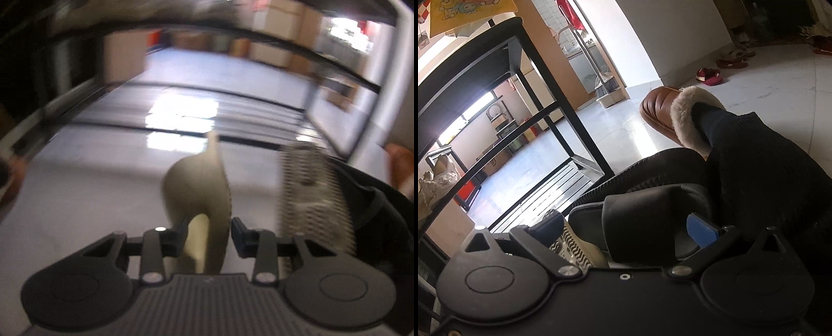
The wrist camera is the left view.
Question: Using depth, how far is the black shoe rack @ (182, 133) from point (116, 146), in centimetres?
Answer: The vector from the black shoe rack @ (182, 133) to point (116, 146) has a length of 15.2 centimetres.

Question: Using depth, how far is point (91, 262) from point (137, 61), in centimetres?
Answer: The vector from point (91, 262) to point (137, 61) has a length of 93.9 centimetres.

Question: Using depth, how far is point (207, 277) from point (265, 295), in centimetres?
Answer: The vector from point (207, 277) to point (265, 295) has a length of 2.1 centimetres.

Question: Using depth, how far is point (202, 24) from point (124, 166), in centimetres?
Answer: The vector from point (202, 24) to point (124, 166) has a length of 28.9 centimetres.

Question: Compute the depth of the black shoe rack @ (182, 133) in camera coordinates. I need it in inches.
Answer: The black shoe rack @ (182, 133) is at a depth of 14.8 inches.

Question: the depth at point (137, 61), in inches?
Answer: Looking through the camera, point (137, 61) is about 29.4 inches away.

